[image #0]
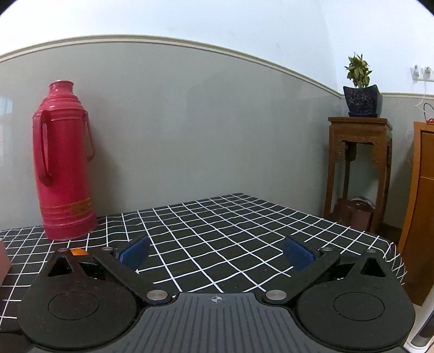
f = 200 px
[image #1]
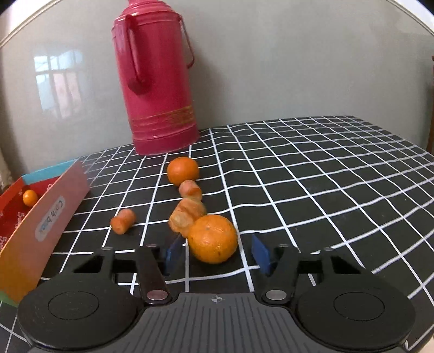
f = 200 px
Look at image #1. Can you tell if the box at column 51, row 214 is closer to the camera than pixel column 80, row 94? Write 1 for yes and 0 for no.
1
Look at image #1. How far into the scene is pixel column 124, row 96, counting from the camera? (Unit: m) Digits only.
0.338
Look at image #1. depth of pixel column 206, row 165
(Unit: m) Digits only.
0.306
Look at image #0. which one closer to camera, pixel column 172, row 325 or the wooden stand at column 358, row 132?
pixel column 172, row 325
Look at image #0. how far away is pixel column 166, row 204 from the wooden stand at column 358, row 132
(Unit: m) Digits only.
0.864
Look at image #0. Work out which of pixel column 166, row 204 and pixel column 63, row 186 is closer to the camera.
pixel column 63, row 186
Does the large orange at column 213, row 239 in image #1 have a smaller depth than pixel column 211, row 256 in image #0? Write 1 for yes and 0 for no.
1
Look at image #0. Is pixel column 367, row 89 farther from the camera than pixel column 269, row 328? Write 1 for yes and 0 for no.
1
